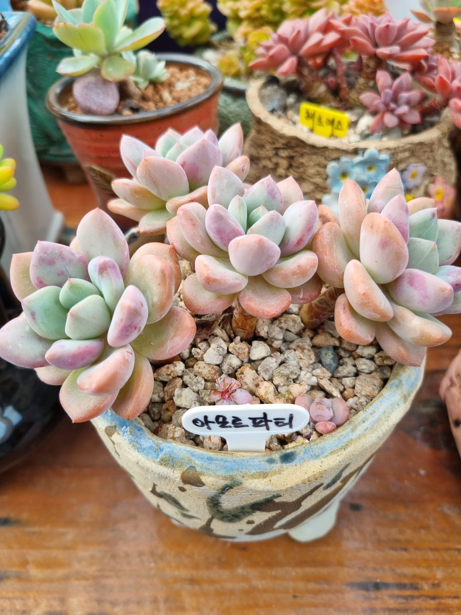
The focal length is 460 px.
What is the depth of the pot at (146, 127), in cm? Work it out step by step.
Endpoints: (73, 152), (222, 75)
Physical span ≈ 14.3 cm
Span in the image = √((222 − 73)² + (152 − 75)²) = 168 px
Distance = focal length × physical span ÷ span in the image = 460 × 14.3 ÷ 168 = 39.2 cm
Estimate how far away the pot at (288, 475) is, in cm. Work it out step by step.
Endpoints: (98, 434), (423, 380)
Physical span ≈ 16.3 cm
Span in the image = √((423 − 98)² + (434 − 380)²) = 329 px
Distance = focal length × physical span ÷ span in the image = 460 × 16.3 ÷ 329 = 22.8 cm
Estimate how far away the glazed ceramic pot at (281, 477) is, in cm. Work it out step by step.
Endpoints: (93, 425), (424, 373)
Physical span ≈ 16.6 cm
Span in the image = √((424 − 93)² + (425 − 373)²) = 335 px
Distance = focal length × physical span ÷ span in the image = 460 × 16.6 ÷ 335 = 22.8 cm
